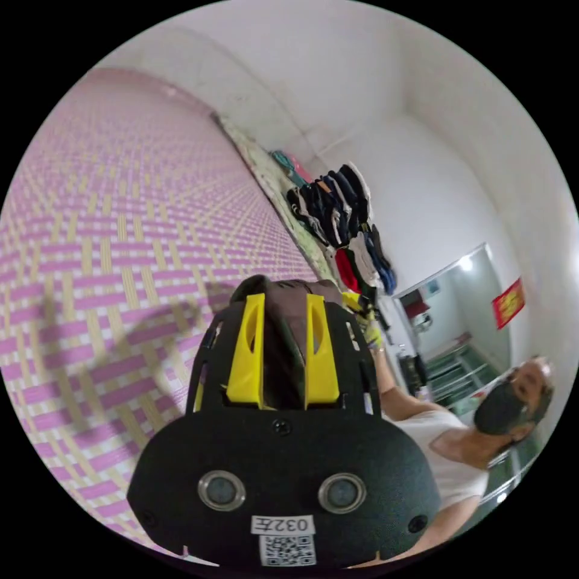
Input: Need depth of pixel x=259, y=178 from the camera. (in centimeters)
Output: 85 centimeters.
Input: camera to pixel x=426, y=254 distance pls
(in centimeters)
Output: 154 centimeters.
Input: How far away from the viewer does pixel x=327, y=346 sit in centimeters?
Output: 8 centimeters.
